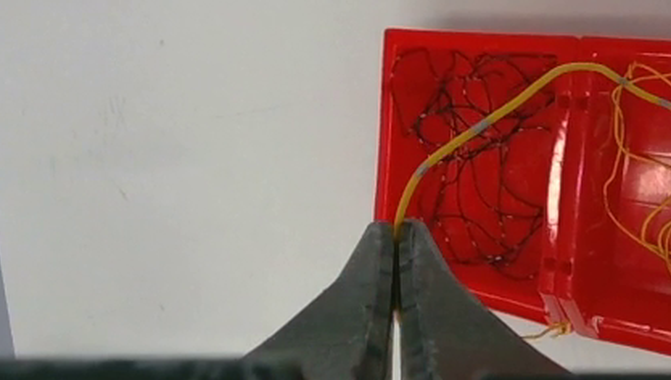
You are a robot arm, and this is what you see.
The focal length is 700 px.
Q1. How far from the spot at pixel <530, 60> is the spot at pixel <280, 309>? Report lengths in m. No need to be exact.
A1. The distance is about 0.31 m.

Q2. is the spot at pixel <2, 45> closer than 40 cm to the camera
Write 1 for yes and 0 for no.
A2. 0

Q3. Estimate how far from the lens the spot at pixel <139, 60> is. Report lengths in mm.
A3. 679 mm from the camera.

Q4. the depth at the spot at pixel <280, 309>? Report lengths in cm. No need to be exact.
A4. 61 cm or so.

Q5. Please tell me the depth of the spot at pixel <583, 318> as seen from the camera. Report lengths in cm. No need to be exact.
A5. Maybe 39 cm.

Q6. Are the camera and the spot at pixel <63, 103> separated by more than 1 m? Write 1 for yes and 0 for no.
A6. 0

